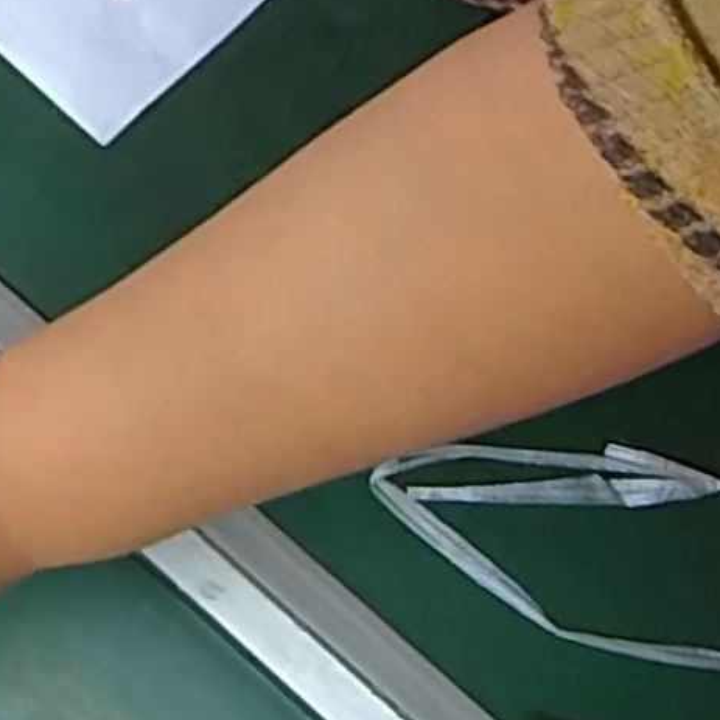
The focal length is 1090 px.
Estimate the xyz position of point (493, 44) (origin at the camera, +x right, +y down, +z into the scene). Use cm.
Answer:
(3.2, -7.5, 25.7)

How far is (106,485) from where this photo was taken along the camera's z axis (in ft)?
0.872

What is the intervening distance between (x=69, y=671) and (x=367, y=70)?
27.0 cm

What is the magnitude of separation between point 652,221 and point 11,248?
31.4cm

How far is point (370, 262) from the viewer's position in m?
0.244

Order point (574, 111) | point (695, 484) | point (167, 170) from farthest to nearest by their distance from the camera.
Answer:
point (167, 170), point (695, 484), point (574, 111)

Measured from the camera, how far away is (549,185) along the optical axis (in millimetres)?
230

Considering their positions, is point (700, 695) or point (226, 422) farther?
point (700, 695)

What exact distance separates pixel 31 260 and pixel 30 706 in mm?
173

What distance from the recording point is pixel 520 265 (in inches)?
9.17

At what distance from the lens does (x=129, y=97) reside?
1.557 ft

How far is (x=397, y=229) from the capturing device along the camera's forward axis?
243mm

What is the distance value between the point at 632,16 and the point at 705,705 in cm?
29.5

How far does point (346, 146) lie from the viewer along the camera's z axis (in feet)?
0.873

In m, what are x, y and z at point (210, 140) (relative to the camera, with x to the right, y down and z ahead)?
(-0.061, -0.092, 0.473)

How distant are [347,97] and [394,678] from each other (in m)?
0.239

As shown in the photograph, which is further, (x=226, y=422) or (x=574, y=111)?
(x=226, y=422)

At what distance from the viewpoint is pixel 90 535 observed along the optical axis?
0.278 m

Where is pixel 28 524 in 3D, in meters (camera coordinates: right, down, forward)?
(-0.076, 0.039, 0.271)

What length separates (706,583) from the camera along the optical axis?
1.344 feet

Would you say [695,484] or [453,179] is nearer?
[453,179]

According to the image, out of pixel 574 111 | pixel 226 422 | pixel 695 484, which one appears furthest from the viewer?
pixel 695 484

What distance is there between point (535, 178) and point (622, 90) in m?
0.026
